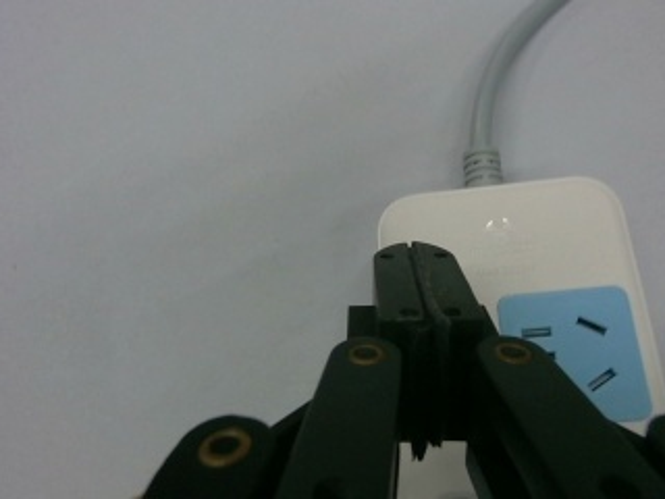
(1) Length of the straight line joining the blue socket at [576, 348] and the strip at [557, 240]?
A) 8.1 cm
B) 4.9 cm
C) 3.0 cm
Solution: C
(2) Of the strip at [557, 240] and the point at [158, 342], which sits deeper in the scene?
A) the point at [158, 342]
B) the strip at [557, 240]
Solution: A
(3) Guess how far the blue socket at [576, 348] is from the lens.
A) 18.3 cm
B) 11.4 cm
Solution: B
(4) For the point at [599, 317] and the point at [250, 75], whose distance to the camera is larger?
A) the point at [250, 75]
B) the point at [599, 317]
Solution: A
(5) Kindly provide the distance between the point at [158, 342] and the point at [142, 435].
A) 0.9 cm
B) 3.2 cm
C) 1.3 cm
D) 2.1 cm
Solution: B
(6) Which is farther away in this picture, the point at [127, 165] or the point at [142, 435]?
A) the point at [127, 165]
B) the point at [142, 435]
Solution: A
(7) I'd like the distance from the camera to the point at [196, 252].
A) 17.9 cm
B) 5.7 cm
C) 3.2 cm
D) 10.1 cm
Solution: A
